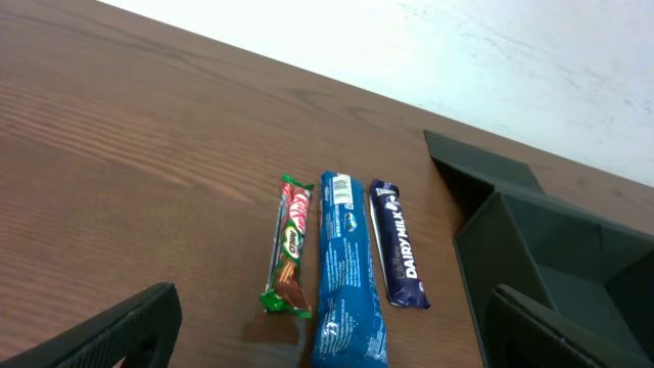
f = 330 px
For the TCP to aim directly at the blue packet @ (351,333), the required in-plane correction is 14 millimetres to the right and 107 millimetres down.
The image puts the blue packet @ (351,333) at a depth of 212 millimetres.
